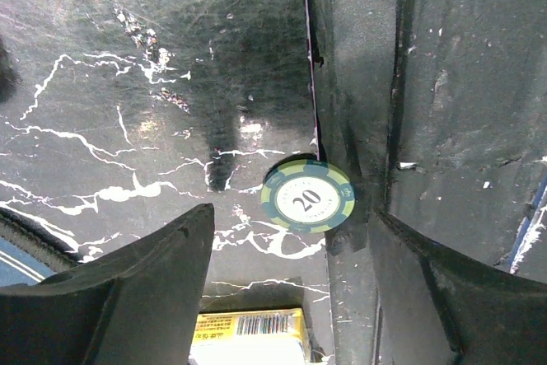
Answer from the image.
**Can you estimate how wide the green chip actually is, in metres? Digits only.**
0.039

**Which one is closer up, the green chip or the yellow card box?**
green chip

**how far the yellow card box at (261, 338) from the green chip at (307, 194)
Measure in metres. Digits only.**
0.098

